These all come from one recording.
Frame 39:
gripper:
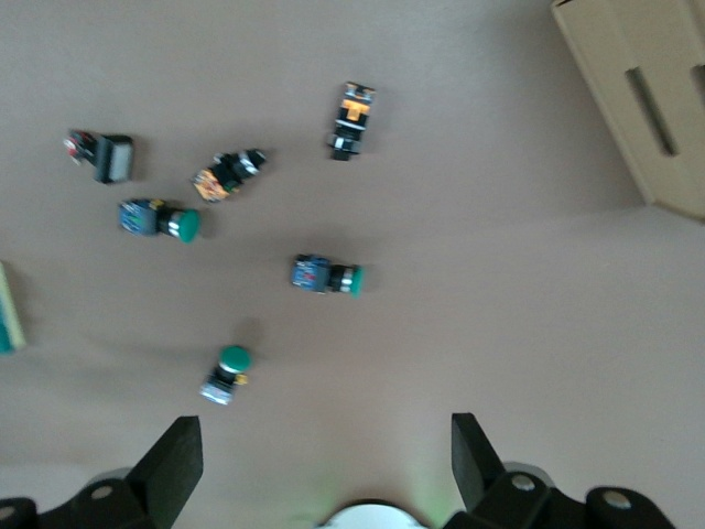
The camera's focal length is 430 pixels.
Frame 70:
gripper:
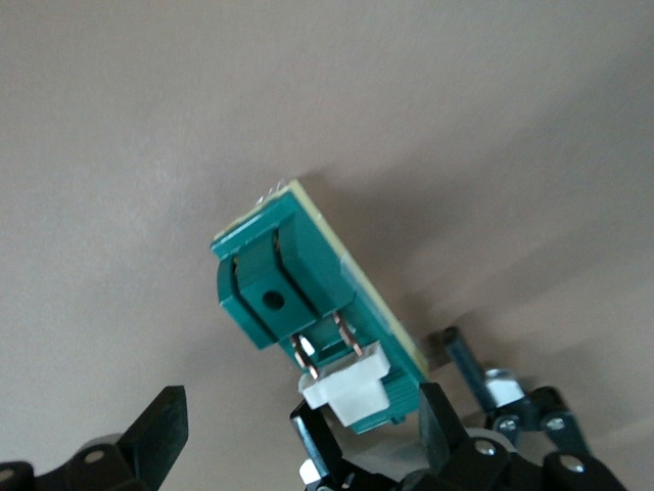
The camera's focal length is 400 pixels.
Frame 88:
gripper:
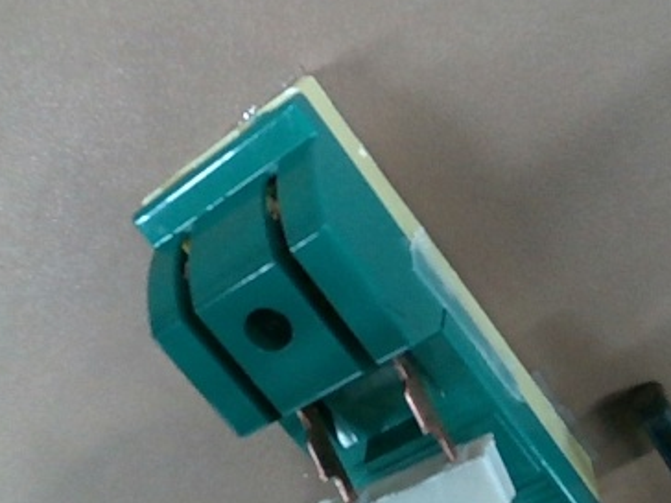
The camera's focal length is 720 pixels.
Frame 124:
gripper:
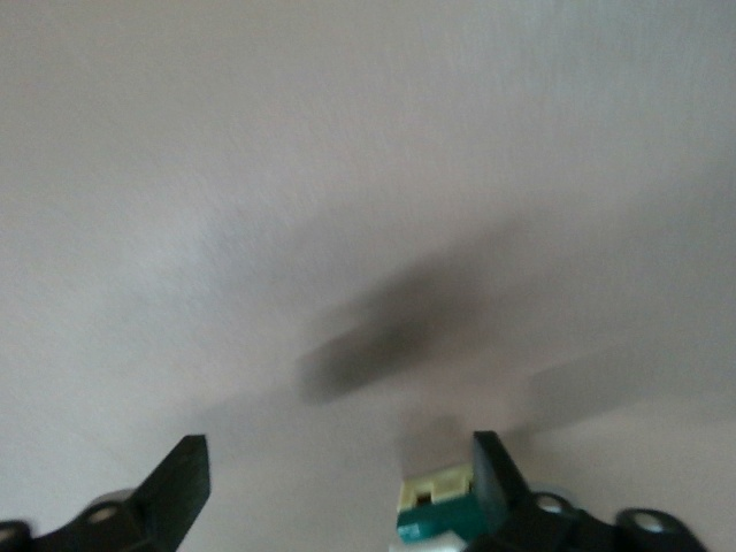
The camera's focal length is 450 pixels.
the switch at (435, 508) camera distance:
0.159 metres.
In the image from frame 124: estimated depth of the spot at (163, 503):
0.116 metres.
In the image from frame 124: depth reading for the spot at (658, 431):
0.151 metres.
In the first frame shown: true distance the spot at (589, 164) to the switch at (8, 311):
0.712 metres.
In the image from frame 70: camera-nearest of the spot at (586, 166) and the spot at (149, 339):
The spot at (586, 166).
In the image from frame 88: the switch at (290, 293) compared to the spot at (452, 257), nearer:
The switch at (290, 293).
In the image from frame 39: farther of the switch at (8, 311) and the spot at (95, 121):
The switch at (8, 311).
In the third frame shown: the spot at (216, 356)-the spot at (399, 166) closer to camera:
The spot at (216, 356).
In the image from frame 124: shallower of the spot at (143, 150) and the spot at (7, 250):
The spot at (143, 150).
